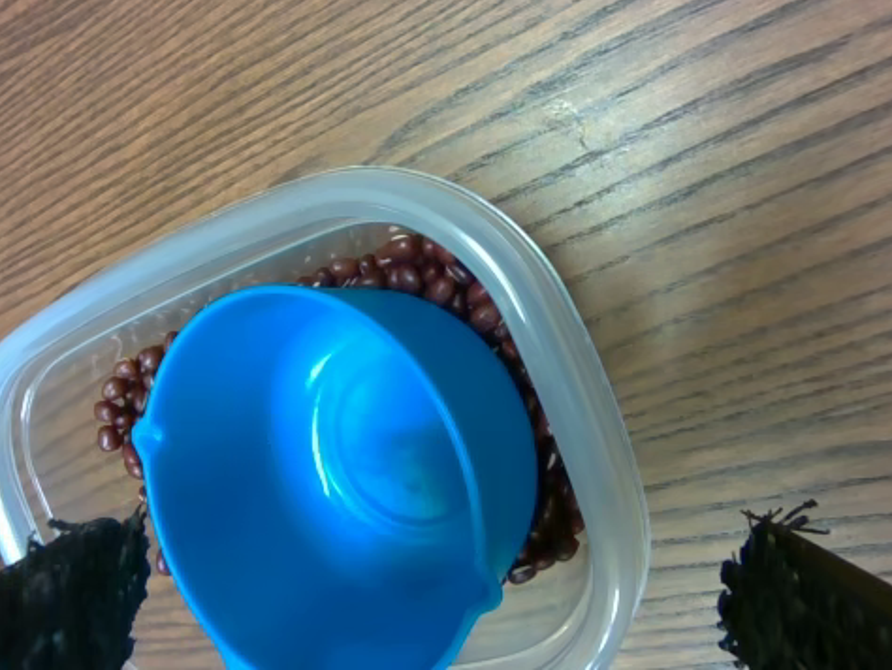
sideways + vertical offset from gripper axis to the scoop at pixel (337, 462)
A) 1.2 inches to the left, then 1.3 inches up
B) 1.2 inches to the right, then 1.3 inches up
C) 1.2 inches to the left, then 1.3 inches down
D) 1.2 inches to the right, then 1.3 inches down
C) 1.2 inches to the left, then 1.3 inches down
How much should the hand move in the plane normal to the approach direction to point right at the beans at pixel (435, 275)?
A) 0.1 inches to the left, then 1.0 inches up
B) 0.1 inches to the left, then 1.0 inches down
A) 0.1 inches to the left, then 1.0 inches up
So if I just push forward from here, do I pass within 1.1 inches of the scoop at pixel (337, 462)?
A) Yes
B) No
B) No
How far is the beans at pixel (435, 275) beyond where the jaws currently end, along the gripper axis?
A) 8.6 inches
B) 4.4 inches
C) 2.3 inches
C) 2.3 inches
